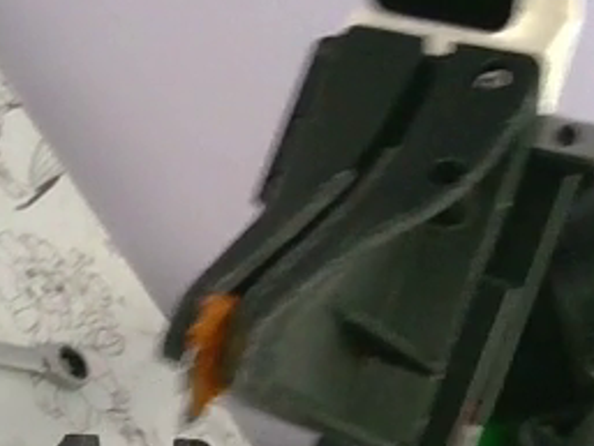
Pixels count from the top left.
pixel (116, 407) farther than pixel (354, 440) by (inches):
18
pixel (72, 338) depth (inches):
26
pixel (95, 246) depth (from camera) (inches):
31
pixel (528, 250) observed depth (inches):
9
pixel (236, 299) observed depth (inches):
6
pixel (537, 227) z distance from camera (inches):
9
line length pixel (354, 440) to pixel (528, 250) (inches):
3
